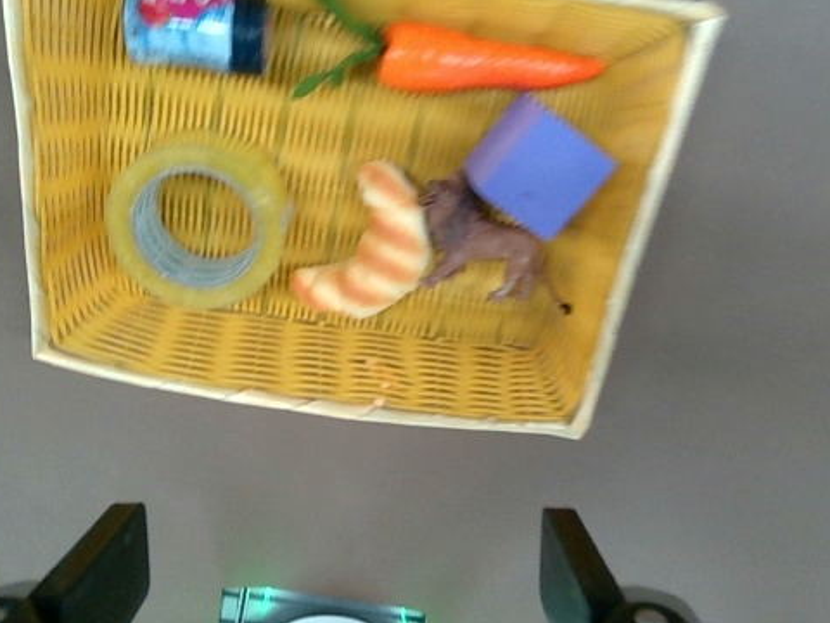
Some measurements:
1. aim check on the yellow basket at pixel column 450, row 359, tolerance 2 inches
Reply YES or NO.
NO
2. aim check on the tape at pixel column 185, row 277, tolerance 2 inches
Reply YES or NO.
NO
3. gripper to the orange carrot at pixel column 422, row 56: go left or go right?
right
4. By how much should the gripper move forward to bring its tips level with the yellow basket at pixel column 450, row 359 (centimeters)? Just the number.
33.3
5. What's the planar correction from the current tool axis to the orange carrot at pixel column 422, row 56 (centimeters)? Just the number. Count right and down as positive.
(3.0, -16.4)
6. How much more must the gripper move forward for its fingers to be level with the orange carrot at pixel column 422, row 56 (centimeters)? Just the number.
25.4
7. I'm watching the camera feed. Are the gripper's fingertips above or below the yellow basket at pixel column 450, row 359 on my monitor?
below
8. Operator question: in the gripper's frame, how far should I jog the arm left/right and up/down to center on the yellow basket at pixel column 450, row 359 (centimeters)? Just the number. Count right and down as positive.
(5.5, 3.8)
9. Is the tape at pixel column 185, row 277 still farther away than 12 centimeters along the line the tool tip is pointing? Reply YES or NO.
YES
